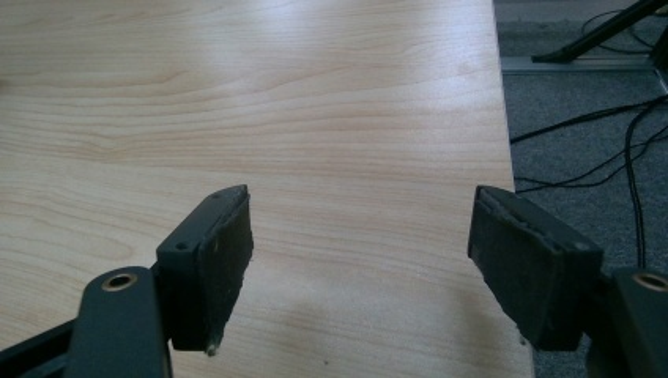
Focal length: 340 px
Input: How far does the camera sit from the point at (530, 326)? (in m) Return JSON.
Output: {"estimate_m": 0.072}
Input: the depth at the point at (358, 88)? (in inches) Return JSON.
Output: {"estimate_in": 7.6}
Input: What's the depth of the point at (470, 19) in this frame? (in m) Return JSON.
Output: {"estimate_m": 0.219}
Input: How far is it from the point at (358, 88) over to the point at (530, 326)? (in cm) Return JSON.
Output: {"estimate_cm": 15.0}
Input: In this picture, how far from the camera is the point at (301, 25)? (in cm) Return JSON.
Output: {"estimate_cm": 25.0}
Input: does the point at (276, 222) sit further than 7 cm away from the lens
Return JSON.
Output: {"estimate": true}
